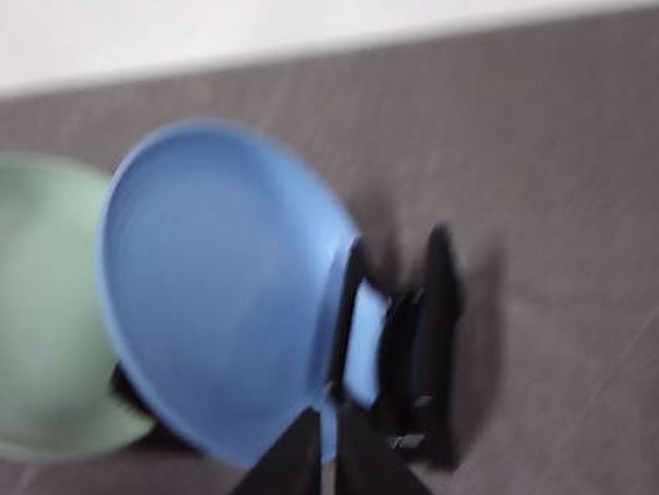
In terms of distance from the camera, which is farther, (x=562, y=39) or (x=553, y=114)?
(x=562, y=39)

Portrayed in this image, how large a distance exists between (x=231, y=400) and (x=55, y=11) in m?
0.56

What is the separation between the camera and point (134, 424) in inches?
15.83

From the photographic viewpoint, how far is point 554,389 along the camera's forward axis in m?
0.39

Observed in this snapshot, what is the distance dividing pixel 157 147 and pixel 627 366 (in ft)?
0.94

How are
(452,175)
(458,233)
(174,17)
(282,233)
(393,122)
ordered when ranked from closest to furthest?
1. (282,233)
2. (458,233)
3. (452,175)
4. (393,122)
5. (174,17)

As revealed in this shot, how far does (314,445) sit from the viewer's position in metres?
0.10

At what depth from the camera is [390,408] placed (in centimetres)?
37.8

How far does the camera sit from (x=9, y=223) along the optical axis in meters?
0.43

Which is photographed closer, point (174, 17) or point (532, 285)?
point (532, 285)

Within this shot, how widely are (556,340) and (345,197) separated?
0.21m

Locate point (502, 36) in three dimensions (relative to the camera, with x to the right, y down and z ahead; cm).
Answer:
(16.1, -19.6, 63.1)

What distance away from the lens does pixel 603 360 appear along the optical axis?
1.280 ft

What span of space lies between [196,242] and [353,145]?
0.25 m

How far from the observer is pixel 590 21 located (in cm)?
60.9

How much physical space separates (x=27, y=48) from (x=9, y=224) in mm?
426

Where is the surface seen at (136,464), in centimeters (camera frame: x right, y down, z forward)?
(-12.4, 14.0, 42.8)

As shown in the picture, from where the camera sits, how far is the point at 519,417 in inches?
15.03

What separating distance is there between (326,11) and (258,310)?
406 mm

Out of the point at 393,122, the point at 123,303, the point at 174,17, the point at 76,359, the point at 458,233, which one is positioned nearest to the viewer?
the point at 123,303

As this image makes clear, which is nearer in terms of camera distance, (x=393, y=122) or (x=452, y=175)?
(x=452, y=175)

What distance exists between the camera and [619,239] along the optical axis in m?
0.44

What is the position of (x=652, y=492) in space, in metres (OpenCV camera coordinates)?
(0.163, 0.124, 0.337)
